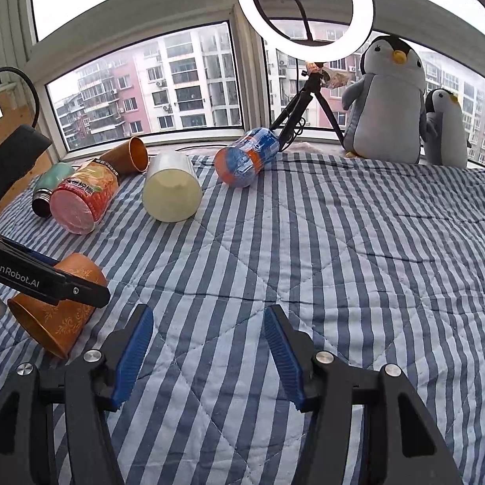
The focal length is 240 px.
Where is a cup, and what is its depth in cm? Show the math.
Location: (172, 192)
Endpoints: (145, 180), (202, 194)
Span in pixels = √((202 − 145)² + (194 − 180)²) = 59 px
Real span ≈ 7.0 cm
Depth = focal length × real span ÷ span in pixels = 240 × 7.0 ÷ 59 = 28.5 cm
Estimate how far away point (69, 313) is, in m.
0.17
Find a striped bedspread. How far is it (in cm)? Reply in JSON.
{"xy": [394, 263], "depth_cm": 19.8}
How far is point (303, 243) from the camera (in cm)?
24.2
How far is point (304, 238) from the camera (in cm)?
24.8
